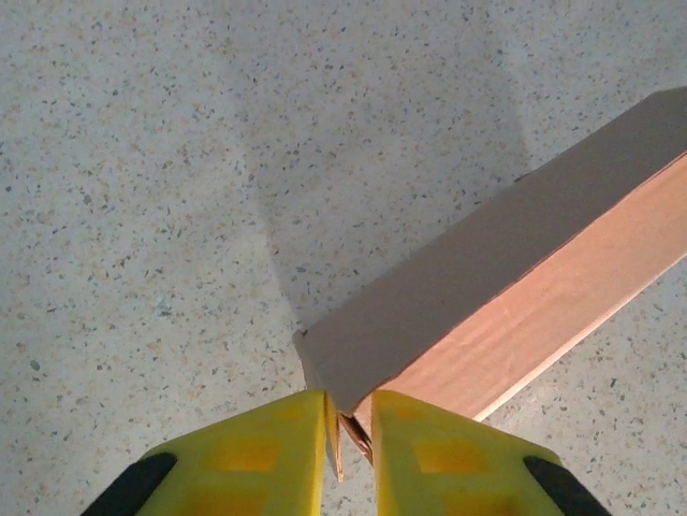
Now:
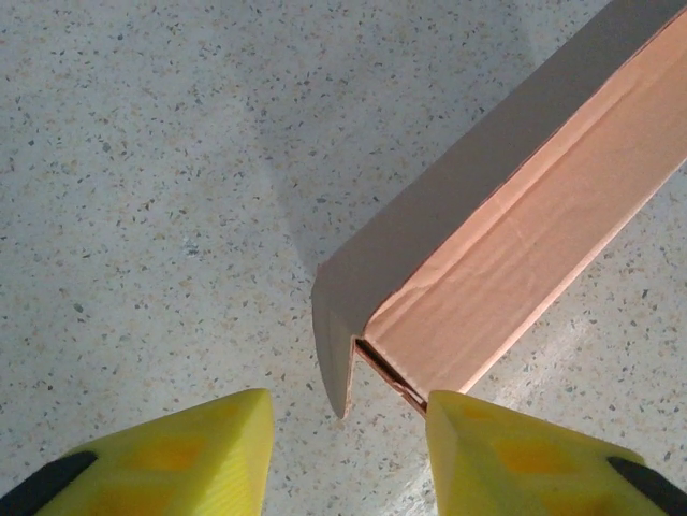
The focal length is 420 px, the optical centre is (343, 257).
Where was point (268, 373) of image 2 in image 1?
hidden
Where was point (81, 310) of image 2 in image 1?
[37, 368]
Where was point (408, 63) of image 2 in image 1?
[395, 142]
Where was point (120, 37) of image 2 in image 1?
[115, 92]
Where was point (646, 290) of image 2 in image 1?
[614, 379]
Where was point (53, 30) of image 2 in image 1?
[47, 80]
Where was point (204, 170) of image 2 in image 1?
[185, 230]
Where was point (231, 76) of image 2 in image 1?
[222, 140]
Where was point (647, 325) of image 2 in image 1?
[615, 415]
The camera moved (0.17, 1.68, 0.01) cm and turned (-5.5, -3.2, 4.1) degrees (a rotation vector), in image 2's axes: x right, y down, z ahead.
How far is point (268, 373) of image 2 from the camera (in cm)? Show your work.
Match in image 1: hidden, so can't triangulate
Estimated depth ≈ 21.4 cm
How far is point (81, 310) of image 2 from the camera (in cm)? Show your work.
Match in image 1: (37, 368)
Lens distortion: small
Corrected for the turn = (37, 368) rotated by (5.5, 3.2, -4.1) degrees = (84, 342)
Parallax in y = 342 - 310 = 32 px
Pixels from centre = 342 - 257 = 85 px
Depth = (focal length × move down - pixels from centre × move ahead) / parallax = (420 × 1.68 - 85 × 0.01) / 32 = (705.6 - 0.85) / 32 = 704.75 / 32 = 22.0 cm
